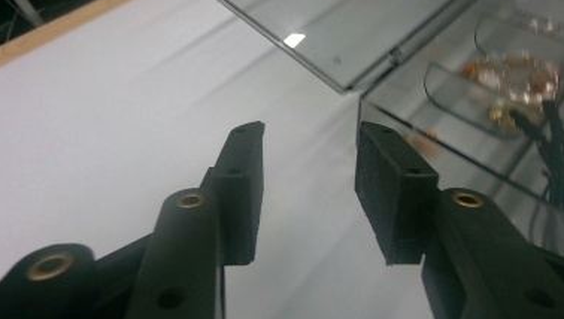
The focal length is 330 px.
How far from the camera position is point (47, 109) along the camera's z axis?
0.716 feet

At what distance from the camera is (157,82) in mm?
224

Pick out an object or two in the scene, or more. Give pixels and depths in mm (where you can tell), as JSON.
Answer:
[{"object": "cord", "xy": [560, 161]}, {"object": "beads", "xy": [518, 76], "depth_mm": 175}]

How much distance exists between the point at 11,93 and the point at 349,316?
267 millimetres

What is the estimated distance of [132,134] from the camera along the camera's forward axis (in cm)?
19.7

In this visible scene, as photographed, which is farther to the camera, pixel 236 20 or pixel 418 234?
pixel 236 20

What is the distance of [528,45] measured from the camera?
0.202 metres

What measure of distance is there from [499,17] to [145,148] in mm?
253

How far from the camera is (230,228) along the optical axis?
0.272 ft

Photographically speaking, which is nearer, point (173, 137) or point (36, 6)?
point (173, 137)

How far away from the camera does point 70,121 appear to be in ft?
0.685

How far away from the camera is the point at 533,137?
147 millimetres

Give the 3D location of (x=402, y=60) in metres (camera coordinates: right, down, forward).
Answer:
(0.054, -0.045, 0.144)

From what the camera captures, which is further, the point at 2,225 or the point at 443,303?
the point at 2,225

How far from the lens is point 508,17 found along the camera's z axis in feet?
0.725

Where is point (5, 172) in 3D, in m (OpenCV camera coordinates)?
(-0.159, 0.007, 0.189)

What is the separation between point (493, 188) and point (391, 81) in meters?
0.070

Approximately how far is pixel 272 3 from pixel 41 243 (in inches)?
9.03
